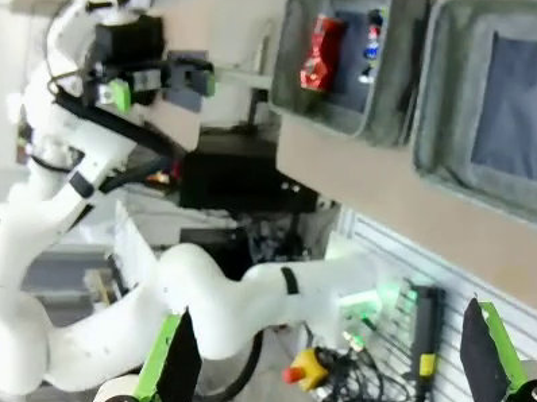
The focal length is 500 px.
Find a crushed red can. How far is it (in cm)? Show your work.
Location: (321, 64)
Edge pixels: (313, 89), (334, 18)
Size in the image = √((334 - 313)² + (89 - 18)²) = 74 px
Actual size ≈ 12.7 cm
Depth = focal length × actual size / size in the image = 500 × 12.7 / 74 = 85.8 cm
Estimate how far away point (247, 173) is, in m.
2.075
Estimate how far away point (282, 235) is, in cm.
277.1
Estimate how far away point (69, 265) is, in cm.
496.0
